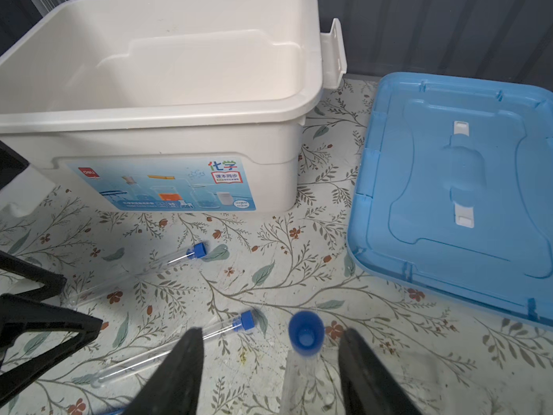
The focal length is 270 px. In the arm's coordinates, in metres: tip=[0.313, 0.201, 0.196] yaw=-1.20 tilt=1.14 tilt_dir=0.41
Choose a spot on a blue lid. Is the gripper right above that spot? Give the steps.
Blue lid: at (479, 222)
Going straight down, the gripper lands at: (289, 386)
Error right in the image ≈ 0.219 m
Error up in the image ≈ 0.137 m
Image right, in the arm's axes = (cos(yaw), sin(yaw)) = (cos(-1.20), sin(-1.20)) = (0.362, -0.932)
Image up, in the arm's axes = (-sin(yaw), cos(yaw)) = (0.932, 0.362)
Move = error right × image right + error up × image up = 0.219 × (0.362, -0.932) + 0.137 × (0.932, 0.362) = (0.207, -0.155) m
New position = tip + move = (0.313, 0.201) + (0.207, -0.155) = (0.520, 0.046) m
Distance to move = √(0.207² + (-0.155)²) = 0.259 m
Lined up (within 0.02 m)? 0.259 ≥ 0.02, so no
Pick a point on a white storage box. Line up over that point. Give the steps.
White storage box: at (153, 95)
Going straight down, the gripper lands at: (289, 386)
Error right in the image ≈ -0.197 m
Error up in the image ≈ 0.362 m
Image right, in the arm's axes = (cos(yaw), sin(yaw)) = (cos(-1.20), sin(-1.20)) = (0.362, -0.932)
Image up, in the arm's axes = (-sin(yaw), cos(yaw)) = (0.932, 0.362)
Move = error right × image right + error up × image up = -0.197 × (0.362, -0.932) + 0.362 × (0.932, 0.362) = (0.266, 0.315) m
New position = tip + move = (0.313, 0.201) + (0.266, 0.315) = (0.579, 0.516) m
Distance to move = √(0.266² + 0.315²) = 0.412 m
Lined up already (within 0.02 m)? 0.412 ≥ 0.02, so no
